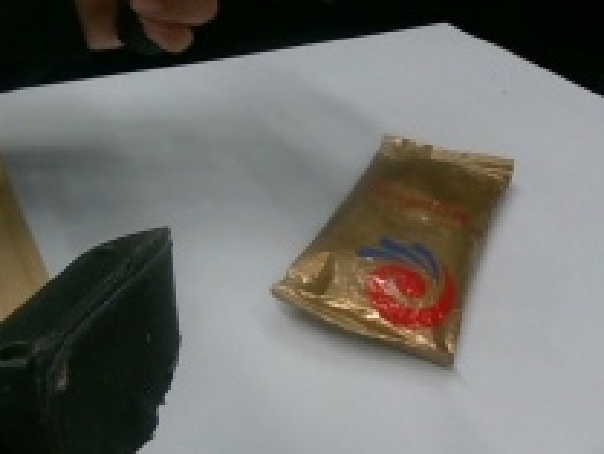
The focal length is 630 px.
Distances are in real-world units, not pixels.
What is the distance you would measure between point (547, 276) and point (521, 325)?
0.049 metres

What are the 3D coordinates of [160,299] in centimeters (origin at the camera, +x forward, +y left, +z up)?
(9.1, 2.0, -1.0)

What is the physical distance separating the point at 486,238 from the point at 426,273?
0.081 meters

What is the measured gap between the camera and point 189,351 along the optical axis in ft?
1.023

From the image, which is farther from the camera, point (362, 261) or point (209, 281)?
point (209, 281)

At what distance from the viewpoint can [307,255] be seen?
13.19 inches

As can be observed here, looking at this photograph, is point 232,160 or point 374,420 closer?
point 374,420

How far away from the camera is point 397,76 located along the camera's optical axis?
59.7 cm

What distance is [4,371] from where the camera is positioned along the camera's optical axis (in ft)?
0.210

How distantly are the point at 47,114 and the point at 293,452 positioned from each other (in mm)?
370

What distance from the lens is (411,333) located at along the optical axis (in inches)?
11.80

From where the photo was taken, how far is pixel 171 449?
0.266 metres

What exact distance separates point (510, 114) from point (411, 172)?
179 mm

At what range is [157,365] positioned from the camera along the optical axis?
0.091 m

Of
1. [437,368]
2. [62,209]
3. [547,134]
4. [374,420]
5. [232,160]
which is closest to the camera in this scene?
[374,420]

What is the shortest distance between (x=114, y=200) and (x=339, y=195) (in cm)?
14.7

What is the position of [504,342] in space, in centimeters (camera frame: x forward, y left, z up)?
(31.4, -10.4, -6.0)

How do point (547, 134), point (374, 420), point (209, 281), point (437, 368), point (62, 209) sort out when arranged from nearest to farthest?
point (374, 420)
point (437, 368)
point (209, 281)
point (62, 209)
point (547, 134)

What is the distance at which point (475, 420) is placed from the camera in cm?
27.6

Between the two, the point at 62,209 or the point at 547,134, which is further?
the point at 547,134

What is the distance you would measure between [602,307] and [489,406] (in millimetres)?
104

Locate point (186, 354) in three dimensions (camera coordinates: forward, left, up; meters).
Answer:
(0.311, 0.055, -0.062)

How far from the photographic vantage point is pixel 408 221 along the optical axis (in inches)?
14.08
